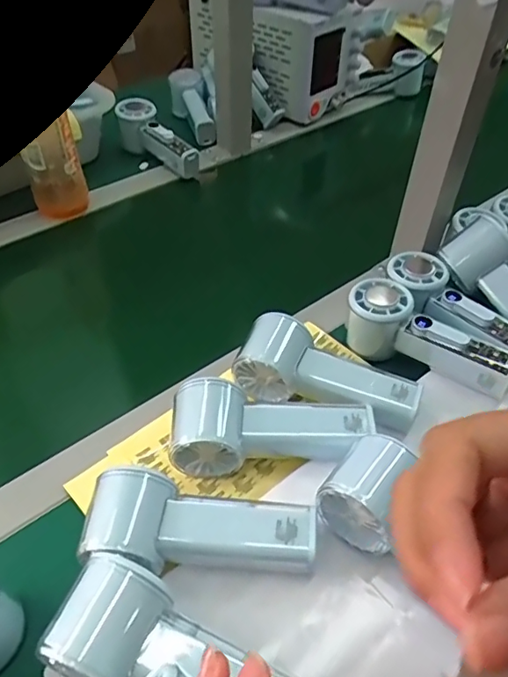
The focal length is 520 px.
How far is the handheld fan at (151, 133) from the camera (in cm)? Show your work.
Endpoints: (121, 100), (195, 178)
True size ≈ 15.3 cm
Size in the image = √((195 − 121)² + (178 − 100)²) = 108 px
Depth = focal length × true size / size in the image = 520 × 15.3 / 108 = 73.7 cm
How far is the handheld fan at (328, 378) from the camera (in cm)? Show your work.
Endpoints: (244, 343), (409, 429)
True size ≈ 15.5 cm
Size in the image = √((409 − 244)² + (429 − 343)²) = 186 px
Depth = focal length × true size / size in the image = 520 × 15.5 / 186 = 43.3 cm
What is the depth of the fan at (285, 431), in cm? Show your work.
Endpoints: (172, 413), (376, 431)
True size ≈ 15.6 cm
Size in the image = √((376 − 172)² + (431 − 413)²) = 205 px
Depth = focal length × true size / size in the image = 520 × 15.6 / 205 = 39.6 cm
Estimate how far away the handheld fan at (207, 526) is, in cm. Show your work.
Endpoints: (88, 509), (314, 555)
True size ≈ 15.4 cm
Size in the image = √((314 − 88)² + (555 − 509)²) = 231 px
Depth = focal length × true size / size in the image = 520 × 15.4 / 231 = 34.7 cm
